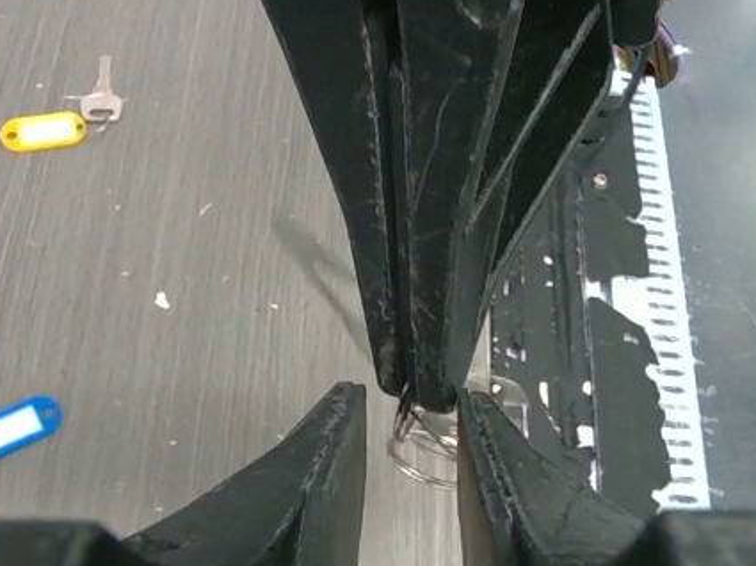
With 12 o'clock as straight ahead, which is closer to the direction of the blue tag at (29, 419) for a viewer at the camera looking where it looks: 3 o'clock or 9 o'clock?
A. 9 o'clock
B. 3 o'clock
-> A.
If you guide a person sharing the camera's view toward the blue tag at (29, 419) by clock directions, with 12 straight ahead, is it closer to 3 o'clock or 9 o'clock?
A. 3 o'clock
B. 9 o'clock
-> B.
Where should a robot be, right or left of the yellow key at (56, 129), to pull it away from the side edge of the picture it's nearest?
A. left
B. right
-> B.
